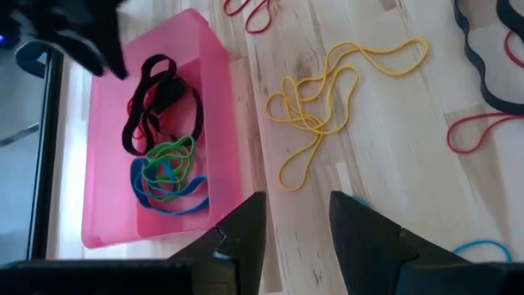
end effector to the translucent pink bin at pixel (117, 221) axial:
21.9 cm
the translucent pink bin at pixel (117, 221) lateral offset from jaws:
22.3 cm to the left
